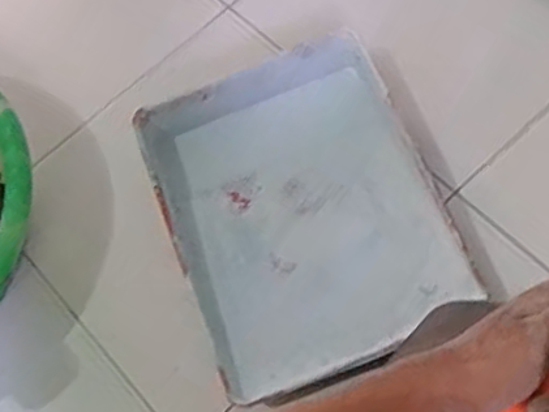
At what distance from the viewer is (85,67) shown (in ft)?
3.807

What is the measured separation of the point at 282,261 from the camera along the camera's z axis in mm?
858

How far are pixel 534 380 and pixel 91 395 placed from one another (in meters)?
0.539

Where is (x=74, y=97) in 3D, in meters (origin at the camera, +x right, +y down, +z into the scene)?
(-0.285, -0.156, 1.138)

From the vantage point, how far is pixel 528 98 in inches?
36.52

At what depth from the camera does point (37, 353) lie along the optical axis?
0.878 metres

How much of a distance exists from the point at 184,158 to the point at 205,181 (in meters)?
0.041

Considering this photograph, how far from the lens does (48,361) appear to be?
874mm

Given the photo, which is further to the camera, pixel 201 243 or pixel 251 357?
pixel 201 243

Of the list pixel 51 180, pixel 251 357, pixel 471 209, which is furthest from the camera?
pixel 51 180

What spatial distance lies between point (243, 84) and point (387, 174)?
8.20 inches

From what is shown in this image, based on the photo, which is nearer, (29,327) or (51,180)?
(29,327)

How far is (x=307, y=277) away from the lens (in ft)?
2.769

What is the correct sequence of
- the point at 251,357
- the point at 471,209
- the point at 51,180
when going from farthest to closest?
the point at 51,180 → the point at 471,209 → the point at 251,357

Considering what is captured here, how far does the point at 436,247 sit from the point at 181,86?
0.381m

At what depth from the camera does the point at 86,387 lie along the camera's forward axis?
2.824 feet

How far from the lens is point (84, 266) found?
0.920 meters

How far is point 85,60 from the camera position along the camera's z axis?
3.827 ft

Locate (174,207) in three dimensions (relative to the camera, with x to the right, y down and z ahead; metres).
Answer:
(-0.115, 0.002, 0.905)

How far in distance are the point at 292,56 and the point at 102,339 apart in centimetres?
39.3

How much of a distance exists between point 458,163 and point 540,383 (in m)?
0.451

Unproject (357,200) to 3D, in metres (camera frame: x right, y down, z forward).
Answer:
(0.093, -0.007, 0.872)
